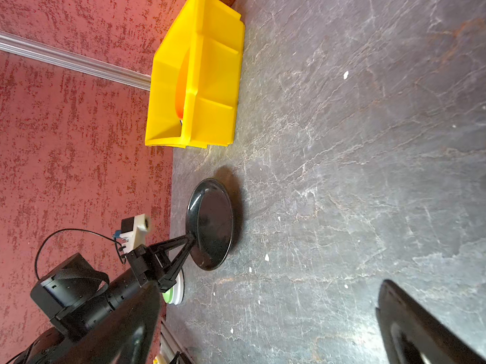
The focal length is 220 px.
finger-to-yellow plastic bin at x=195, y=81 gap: 332 millimeters
